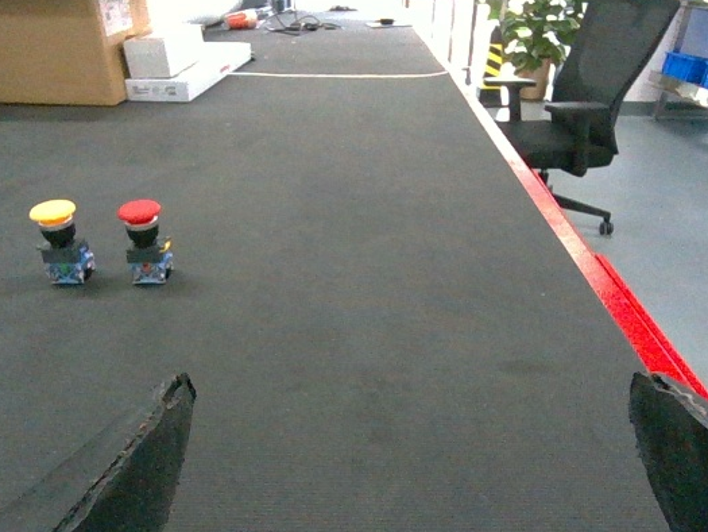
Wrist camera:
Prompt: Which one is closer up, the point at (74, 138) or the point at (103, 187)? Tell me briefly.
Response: The point at (103, 187), it seems.

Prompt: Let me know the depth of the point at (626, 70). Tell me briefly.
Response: Close to 2035 mm.

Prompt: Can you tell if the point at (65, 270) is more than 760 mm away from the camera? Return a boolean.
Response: false

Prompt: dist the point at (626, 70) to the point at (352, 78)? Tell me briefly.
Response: Close to 1239 mm.

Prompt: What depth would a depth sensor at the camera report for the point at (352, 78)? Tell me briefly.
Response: Estimated at 1390 mm.

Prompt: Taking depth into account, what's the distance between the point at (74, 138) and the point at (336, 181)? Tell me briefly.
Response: approx 496 mm

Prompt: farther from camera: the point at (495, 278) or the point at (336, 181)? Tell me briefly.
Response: The point at (336, 181) lies farther out.

